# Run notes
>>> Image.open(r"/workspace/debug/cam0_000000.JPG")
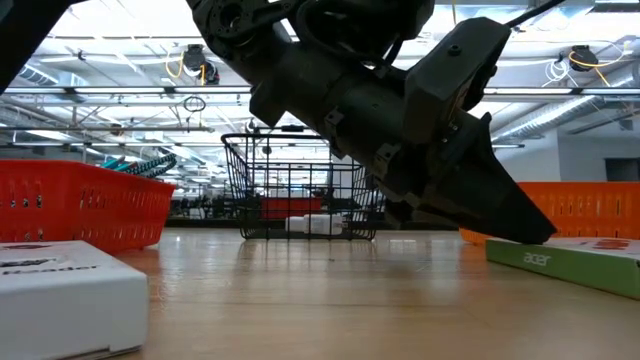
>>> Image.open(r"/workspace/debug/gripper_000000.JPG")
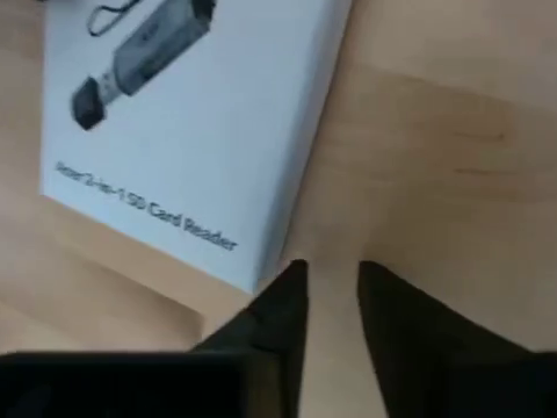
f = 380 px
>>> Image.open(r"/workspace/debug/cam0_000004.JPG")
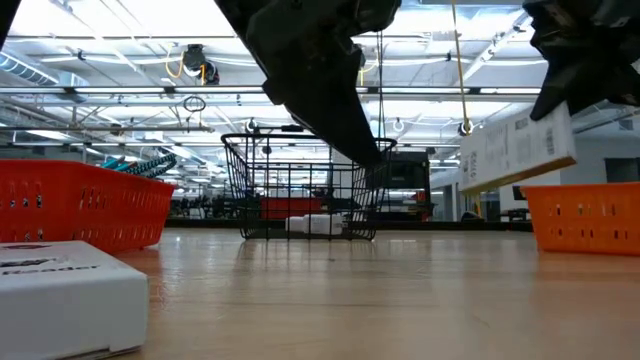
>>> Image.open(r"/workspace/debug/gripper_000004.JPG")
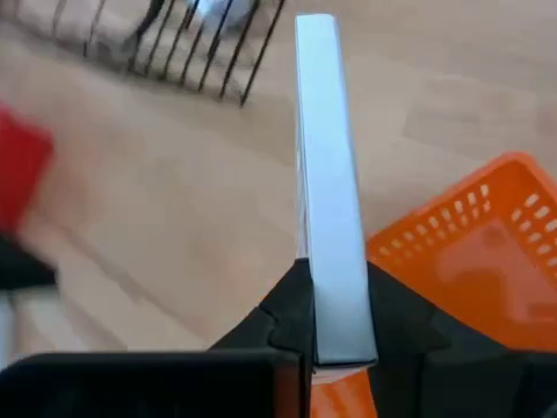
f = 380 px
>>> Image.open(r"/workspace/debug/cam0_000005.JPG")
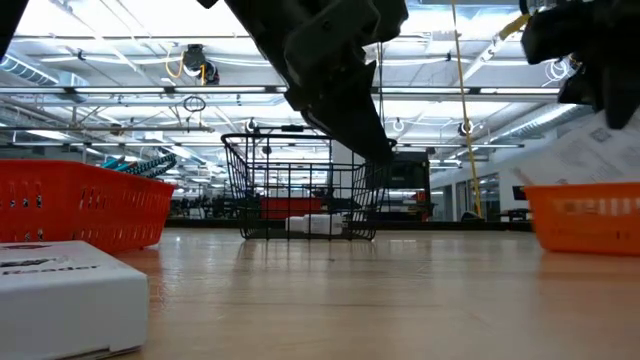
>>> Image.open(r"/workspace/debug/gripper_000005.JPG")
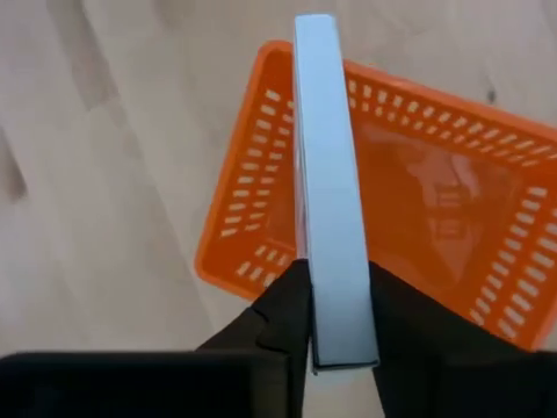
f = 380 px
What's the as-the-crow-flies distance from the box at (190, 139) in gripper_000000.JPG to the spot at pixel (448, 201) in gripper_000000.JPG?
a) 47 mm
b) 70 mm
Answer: b
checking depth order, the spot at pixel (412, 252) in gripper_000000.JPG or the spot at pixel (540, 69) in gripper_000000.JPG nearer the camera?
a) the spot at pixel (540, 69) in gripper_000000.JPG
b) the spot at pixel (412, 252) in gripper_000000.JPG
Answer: a
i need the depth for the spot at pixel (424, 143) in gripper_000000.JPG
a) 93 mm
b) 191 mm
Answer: a
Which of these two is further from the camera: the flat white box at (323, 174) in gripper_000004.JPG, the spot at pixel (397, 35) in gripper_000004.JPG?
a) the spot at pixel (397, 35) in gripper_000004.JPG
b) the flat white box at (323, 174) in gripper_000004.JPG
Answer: a
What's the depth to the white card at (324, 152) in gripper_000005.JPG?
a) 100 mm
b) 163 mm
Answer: a
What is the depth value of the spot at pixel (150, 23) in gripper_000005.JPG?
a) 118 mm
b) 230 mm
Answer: b
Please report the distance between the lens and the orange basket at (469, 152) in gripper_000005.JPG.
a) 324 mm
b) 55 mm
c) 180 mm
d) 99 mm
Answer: c
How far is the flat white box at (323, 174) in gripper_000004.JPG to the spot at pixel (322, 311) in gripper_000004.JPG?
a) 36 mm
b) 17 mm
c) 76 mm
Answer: a
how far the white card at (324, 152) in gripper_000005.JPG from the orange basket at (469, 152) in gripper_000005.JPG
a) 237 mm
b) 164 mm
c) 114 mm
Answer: c
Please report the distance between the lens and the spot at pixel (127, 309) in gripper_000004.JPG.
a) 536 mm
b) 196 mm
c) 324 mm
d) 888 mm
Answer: c
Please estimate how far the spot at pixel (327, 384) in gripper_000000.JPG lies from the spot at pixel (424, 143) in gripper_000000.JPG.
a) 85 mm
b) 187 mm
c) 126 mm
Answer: a
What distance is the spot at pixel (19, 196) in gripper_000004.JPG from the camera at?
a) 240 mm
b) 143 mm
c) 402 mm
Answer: c
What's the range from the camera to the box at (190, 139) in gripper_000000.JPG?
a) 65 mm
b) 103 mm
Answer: b
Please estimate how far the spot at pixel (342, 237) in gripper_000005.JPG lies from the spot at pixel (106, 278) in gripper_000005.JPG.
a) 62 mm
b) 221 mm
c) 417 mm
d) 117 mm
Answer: b
